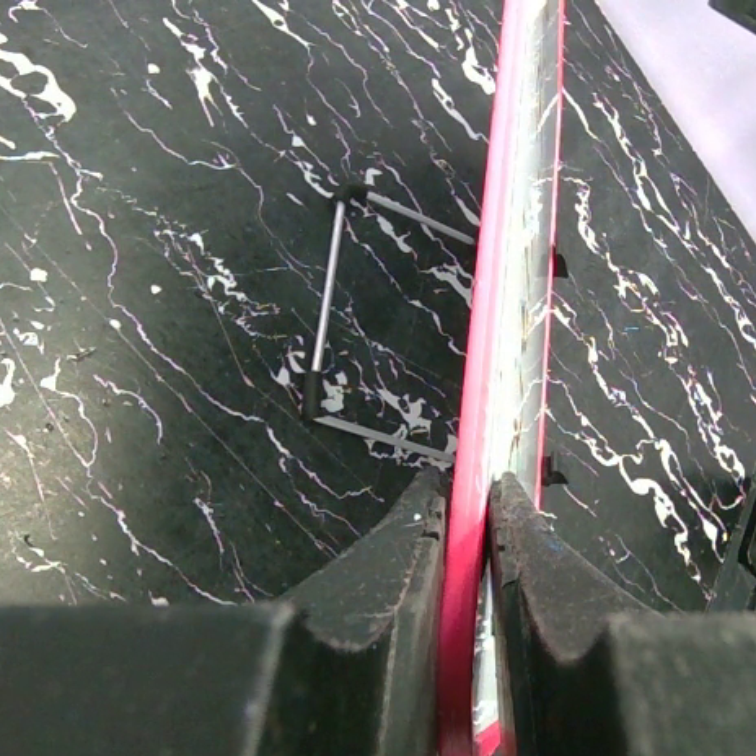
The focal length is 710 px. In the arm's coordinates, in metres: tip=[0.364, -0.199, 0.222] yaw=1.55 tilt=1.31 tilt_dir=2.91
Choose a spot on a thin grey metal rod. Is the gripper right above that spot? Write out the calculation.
Thin grey metal rod: pixel (333, 261)
Spot straight below the gripper: (166, 571)
Error right in the picture ≈ 0.063 m
Error up in the picture ≈ 0.175 m
Picture right, in the arm's axes = (cos(yaw), sin(yaw)) = (cos(1.55), sin(1.55)) = (0.021, 1.000)
Picture up, in the arm's axes = (-sin(yaw), cos(yaw)) = (-1.000, 0.021)
Move = error right × picture right + error up × picture up = 0.063 × (0.021, 1.000) + 0.175 × (-1.000, 0.021) = (-0.174, 0.067) m
New position = tip + move = (0.364, -0.199) + (-0.174, 0.067) = (0.190, -0.132) m
Length of the move = √((-0.174)² + 0.067²) = 0.186 m
Lined up (within 0.02 m)? 0.186 ≥ 0.02, so no
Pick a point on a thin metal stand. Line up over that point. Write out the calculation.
Thin metal stand: pixel (352, 194)
Spot straight below the gripper: (166, 571)
Error right in the picture ≈ 0.072 m
Error up in the picture ≈ 0.225 m
Picture right, in the arm's axes = (cos(yaw), sin(yaw)) = (cos(1.55), sin(1.55)) = (0.021, 1.000)
Picture up, in the arm's axes = (-sin(yaw), cos(yaw)) = (-1.000, 0.021)
Move = error right × picture right + error up × picture up = 0.072 × (0.021, 1.000) + 0.225 × (-1.000, 0.021) = (-0.223, 0.077) m
New position = tip + move = (0.364, -0.199) + (-0.223, 0.077) = (0.141, -0.122) m
Length of the move = √((-0.223)² + 0.077²) = 0.236 m
Already lined up (within 0.02 m)? 0.236 ≥ 0.02, so no
